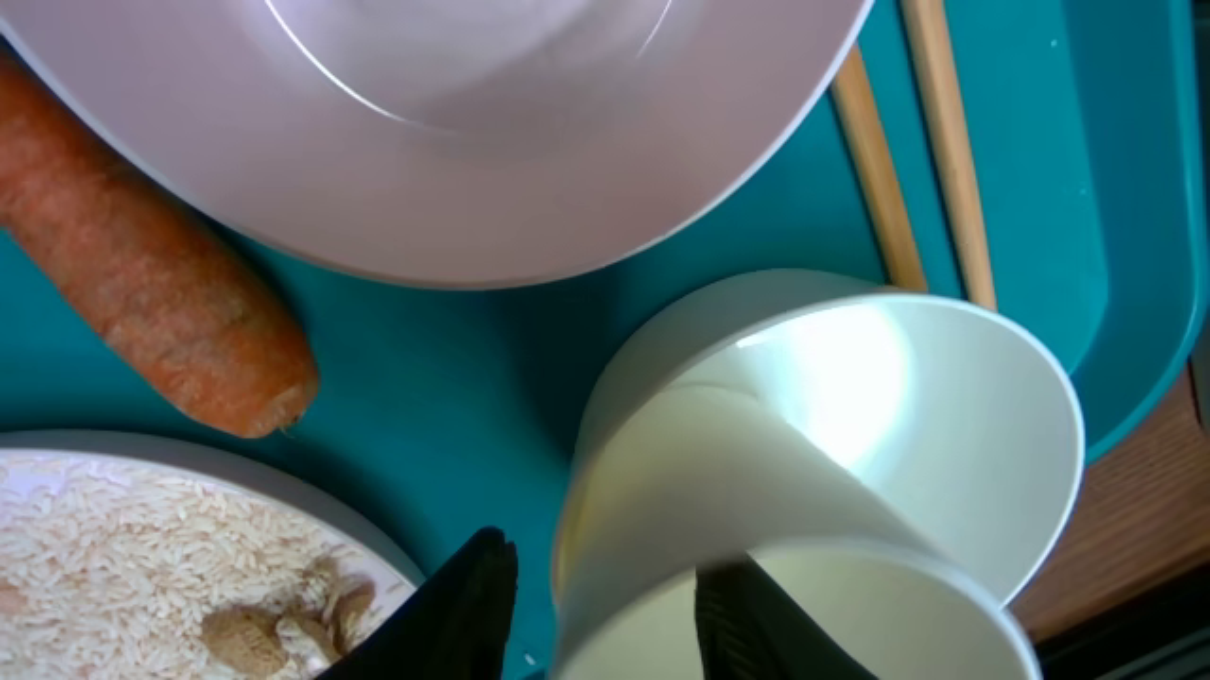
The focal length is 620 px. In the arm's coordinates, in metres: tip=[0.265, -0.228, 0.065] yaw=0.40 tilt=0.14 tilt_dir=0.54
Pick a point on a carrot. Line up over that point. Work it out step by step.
Carrot: at (157, 284)
Spot straight below the gripper: (591, 510)
Offset right in the image ≈ -0.076 m
Offset up in the image ≈ 0.032 m
Image right, in the arm's axes = (cos(yaw), sin(yaw)) = (cos(0.40), sin(0.40)) = (0.921, 0.389)
Image up, in the arm's axes = (-sin(yaw), cos(yaw)) = (-0.389, 0.921)
Move = offset right × image right + offset up × image up = -0.076 × (0.921, 0.389) + 0.032 × (-0.389, 0.921) = (-0.082, 0.000) m
New position = tip + move = (0.265, -0.228) + (-0.082, 0.000) = (0.183, -0.228) m
Distance to move = √((-0.082)² + 0.000²) = 0.082 m
Lined up to begin with (within 0.02 m)? 0.082 ≥ 0.02, so no
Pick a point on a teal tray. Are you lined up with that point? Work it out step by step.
Teal tray: at (435, 435)
Spot straight below the gripper: (591, 510)
Offset right in the image ≈ -0.034 m
Offset up in the image ≈ -0.019 m, ignoring height (the point only appears above the landing spot because of the viewpoint)
Image right, in the arm's axes = (cos(yaw), sin(yaw)) = (cos(0.40), sin(0.40)) = (0.921, 0.389)
Image up, in the arm's axes = (-sin(yaw), cos(yaw)) = (-0.389, 0.921)
Move = offset right × image right + offset up × image up = -0.034 × (0.921, 0.389) + (-0.019) × (-0.389, 0.921) = (-0.024, -0.031) m
New position = tip + move = (0.265, -0.228) + (-0.024, -0.031) = (0.241, -0.259) m
Distance to move = √((-0.024)² + (-0.031)²) = 0.039 m
Lined up (within 0.02 m)? 0.039 ≥ 0.02, so no
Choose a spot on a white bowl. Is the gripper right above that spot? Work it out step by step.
White bowl: at (418, 204)
Spot straight below the gripper: (591, 510)
Offset right in the image ≈ -0.026 m
Offset up in the image ≈ 0.048 m
Image right, in the arm's axes = (cos(yaw), sin(yaw)) = (cos(0.40), sin(0.40)) = (0.921, 0.389)
Image up, in the arm's axes = (-sin(yaw), cos(yaw)) = (-0.389, 0.921)
Move = offset right × image right + offset up × image up = -0.026 × (0.921, 0.389) + 0.048 × (-0.389, 0.921) = (-0.043, 0.034) m
New position = tip + move = (0.265, -0.228) + (-0.043, 0.034) = (0.222, -0.194) m
Distance to move = √((-0.043)² + 0.034²) = 0.055 m
Lined up (within 0.02 m)? 0.055 ≥ 0.02, so no
